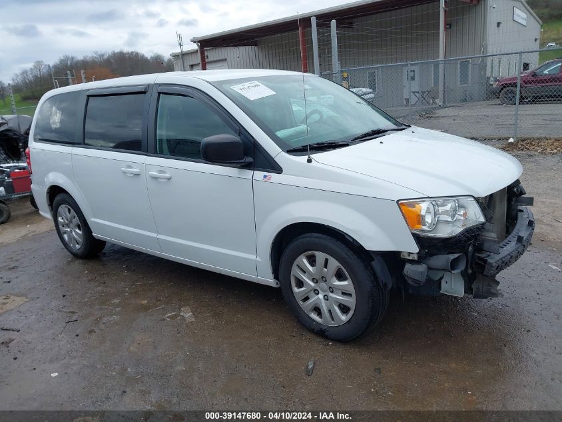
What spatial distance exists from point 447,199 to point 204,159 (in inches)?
63.8

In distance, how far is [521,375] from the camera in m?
2.86

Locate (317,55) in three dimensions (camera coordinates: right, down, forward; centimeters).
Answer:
(87, -374, 1135)

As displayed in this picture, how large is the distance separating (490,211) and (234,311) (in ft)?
6.95

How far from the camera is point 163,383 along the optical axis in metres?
3.04

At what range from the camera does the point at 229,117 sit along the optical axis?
353 centimetres

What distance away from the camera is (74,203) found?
5.08m

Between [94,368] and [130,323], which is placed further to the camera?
[130,323]

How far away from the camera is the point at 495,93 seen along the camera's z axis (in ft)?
44.2

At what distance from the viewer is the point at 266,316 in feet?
12.5

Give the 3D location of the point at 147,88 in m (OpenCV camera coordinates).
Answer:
(-1.17, -1.07, 4.15)

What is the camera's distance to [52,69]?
52.1 ft

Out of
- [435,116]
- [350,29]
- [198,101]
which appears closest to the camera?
[198,101]

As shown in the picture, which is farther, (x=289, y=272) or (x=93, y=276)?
(x=93, y=276)

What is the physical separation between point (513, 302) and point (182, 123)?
9.91ft

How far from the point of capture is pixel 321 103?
406cm

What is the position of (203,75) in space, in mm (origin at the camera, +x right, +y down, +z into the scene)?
(-646, -1126, 3942)

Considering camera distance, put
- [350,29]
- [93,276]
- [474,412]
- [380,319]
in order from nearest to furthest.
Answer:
[474,412] < [380,319] < [93,276] < [350,29]

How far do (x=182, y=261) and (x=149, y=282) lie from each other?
0.73 m

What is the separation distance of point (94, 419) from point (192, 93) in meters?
2.41

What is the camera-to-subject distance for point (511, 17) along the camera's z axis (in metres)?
26.2

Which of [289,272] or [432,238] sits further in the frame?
[289,272]

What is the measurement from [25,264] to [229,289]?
281 centimetres
